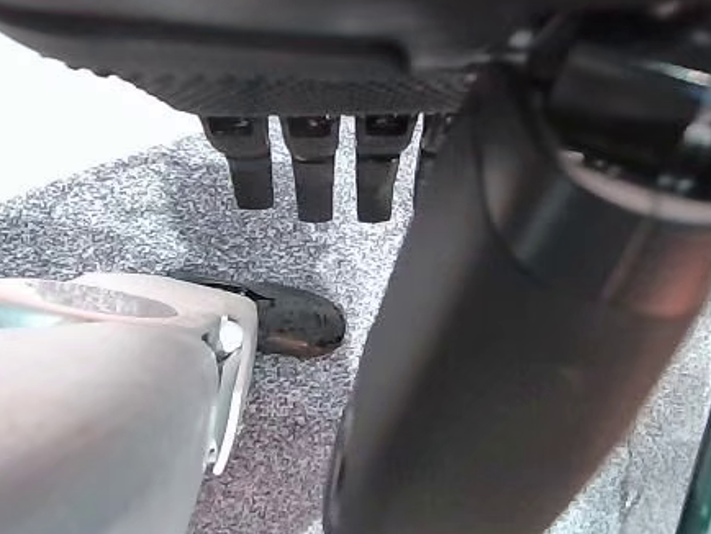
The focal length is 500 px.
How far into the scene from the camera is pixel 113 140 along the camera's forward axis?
45.5 centimetres

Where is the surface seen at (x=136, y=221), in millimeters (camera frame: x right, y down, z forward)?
(-205, -42, 456)

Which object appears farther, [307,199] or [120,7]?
[307,199]

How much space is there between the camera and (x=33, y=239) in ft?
1.428

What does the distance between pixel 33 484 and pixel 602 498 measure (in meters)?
0.657

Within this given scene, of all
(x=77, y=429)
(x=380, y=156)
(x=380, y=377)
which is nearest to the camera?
(x=380, y=377)

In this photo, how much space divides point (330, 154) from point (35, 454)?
0.125 metres

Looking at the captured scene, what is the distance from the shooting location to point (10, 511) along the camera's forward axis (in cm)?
7.0

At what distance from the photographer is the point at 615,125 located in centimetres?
5.3

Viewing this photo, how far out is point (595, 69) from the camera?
0.167 ft

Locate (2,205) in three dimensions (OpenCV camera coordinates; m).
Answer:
(-0.317, -0.055, 0.430)

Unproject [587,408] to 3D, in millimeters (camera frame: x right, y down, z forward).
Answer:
(28, 17, 63)

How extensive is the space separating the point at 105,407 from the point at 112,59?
0.264 ft

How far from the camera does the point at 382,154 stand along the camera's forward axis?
164mm

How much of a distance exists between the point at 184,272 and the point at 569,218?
455mm

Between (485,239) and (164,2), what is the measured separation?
42 mm

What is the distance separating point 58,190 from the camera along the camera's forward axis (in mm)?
440

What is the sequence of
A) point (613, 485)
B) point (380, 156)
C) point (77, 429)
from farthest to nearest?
point (613, 485)
point (380, 156)
point (77, 429)

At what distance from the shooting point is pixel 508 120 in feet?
0.173

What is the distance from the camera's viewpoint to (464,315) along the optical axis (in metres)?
0.058

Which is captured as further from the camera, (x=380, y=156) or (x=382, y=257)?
(x=382, y=257)

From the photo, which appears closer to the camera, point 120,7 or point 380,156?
point 120,7

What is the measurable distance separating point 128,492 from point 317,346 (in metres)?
0.380
